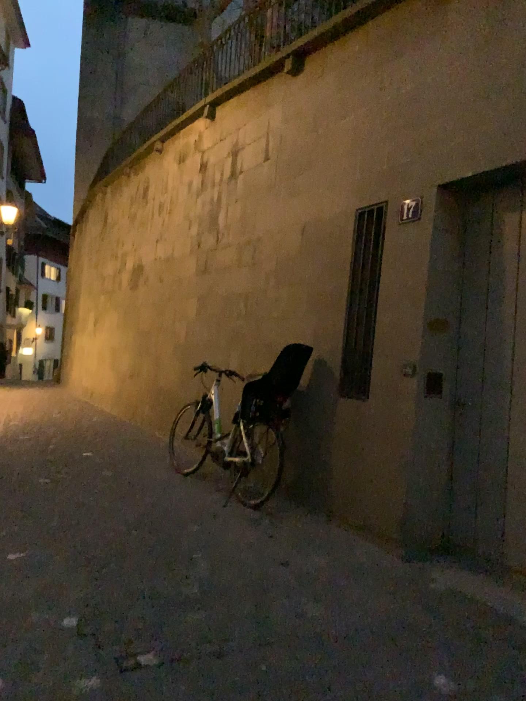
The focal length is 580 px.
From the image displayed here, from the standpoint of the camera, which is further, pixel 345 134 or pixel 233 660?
pixel 345 134

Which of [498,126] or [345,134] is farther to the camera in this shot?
[345,134]

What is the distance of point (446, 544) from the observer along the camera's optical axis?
3777 mm

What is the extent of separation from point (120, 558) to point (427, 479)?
1970mm

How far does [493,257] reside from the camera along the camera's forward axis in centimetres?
358

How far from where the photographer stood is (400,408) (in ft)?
12.4

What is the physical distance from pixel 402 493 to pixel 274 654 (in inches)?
60.6

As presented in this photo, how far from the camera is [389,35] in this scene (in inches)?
167

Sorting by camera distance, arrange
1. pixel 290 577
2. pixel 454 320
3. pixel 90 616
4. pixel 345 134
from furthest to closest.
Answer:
pixel 345 134
pixel 454 320
pixel 290 577
pixel 90 616

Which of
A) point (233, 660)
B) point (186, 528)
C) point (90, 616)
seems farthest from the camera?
point (186, 528)

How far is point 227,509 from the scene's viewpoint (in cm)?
443

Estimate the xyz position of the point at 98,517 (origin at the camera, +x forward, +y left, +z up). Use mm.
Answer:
(4156, 1163, -1245)

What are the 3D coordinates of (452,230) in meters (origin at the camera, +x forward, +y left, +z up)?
(3.73, -1.21, 0.72)

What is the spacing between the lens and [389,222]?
13.3 feet

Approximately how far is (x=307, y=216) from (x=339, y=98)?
0.98 m

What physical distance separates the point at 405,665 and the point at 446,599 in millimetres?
740

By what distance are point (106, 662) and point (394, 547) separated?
202cm

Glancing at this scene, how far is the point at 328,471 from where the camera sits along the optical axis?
4.49 metres

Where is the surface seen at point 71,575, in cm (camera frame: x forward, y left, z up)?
(319, 104, -127)

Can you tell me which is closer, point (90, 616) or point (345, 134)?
point (90, 616)

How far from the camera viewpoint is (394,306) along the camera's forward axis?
12.9ft

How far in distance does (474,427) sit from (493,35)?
2328 mm

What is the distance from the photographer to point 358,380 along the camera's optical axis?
4.32m
